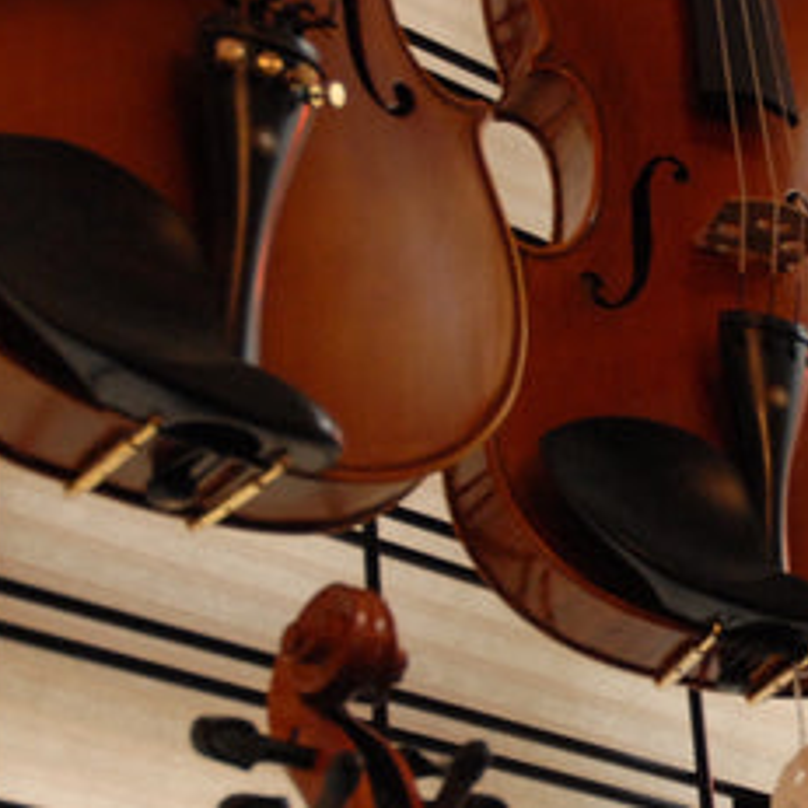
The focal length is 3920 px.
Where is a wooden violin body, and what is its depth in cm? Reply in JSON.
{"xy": [680, 285], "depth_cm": 137.2}
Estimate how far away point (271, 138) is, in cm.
120.3
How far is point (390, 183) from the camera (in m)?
1.26
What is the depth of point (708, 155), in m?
1.43
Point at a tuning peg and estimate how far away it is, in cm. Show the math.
Position in the image: (246, 743)
Endpoints: (194, 732), (313, 760)
Apparent size = √((313 - 194)² + (760 - 732)²) = 122 px
Actual size ≈ 3.7 cm
Distance = focal length · actual size / apparent size = 3920 · 3.7 / 122 = 118.9 cm
